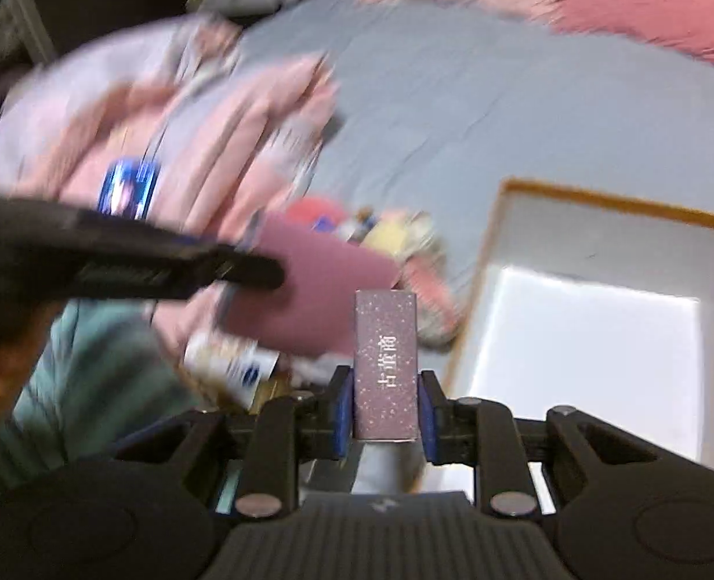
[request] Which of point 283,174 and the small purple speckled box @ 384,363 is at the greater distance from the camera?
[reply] point 283,174
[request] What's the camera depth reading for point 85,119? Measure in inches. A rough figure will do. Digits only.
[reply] 18
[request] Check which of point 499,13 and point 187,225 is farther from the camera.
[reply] point 499,13
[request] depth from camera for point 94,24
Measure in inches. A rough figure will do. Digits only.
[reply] 54
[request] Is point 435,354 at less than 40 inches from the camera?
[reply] Yes.
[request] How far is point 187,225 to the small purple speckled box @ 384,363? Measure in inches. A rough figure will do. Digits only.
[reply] 15
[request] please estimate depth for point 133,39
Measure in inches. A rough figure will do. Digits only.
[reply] 20
